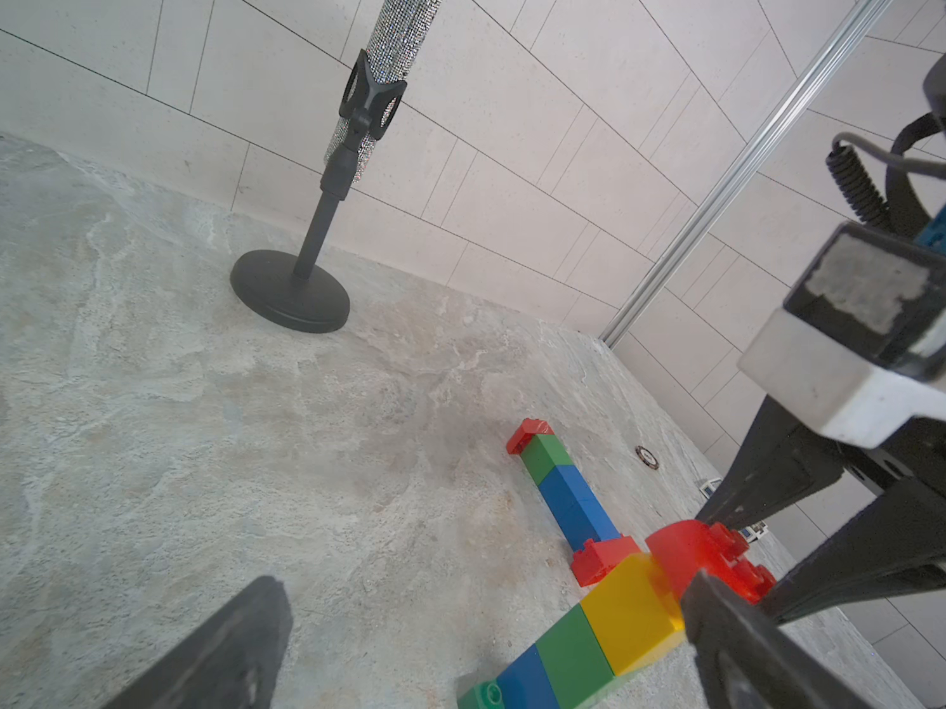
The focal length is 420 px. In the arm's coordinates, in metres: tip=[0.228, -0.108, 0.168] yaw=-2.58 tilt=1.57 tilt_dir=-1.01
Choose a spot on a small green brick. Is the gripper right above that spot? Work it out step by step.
Small green brick: at (580, 675)
Going straight down, the gripper lands: below the image
Offset right in the image ≈ 0.106 m
Offset up in the image ≈ 0.052 m
Image right, in the arm's axes = (cos(yaw), sin(yaw)) = (cos(-2.58), sin(-2.58)) = (-0.846, -0.533)
Image up, in the arm's axes = (-sin(yaw), cos(yaw)) = (0.533, -0.846)
Move = offset right × image right + offset up × image up = 0.106 × (-0.846, -0.533) + 0.052 × (0.533, -0.846) = (-0.062, -0.100) m
Target = tip + move = (0.228, -0.108) + (-0.062, -0.100) = (0.166, -0.208) m
Length of the move = √((-0.062)² + (-0.100)²) = 0.118 m
Lined up (within 0.02 m)? 0.118 ≥ 0.02, so no
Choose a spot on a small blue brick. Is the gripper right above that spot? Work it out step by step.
Small blue brick: at (513, 678)
Going straight down, the gripper lands: below the image
Offset right in the image ≈ 0.095 m
Offset up in the image ≈ 0.067 m
Image right, in the arm's axes = (cos(yaw), sin(yaw)) = (cos(-2.58), sin(-2.58)) = (-0.846, -0.533)
Image up, in the arm's axes = (-sin(yaw), cos(yaw)) = (0.533, -0.846)
Move = offset right × image right + offset up × image up = 0.095 × (-0.846, -0.533) + 0.067 × (0.533, -0.846) = (-0.045, -0.107) m
Target = tip + move = (0.228, -0.108) + (-0.045, -0.107) = (0.183, -0.215) m
Length of the move = √((-0.045)² + (-0.107)²) = 0.116 m
Lined up (within 0.02 m)? 0.116 ≥ 0.02, so no
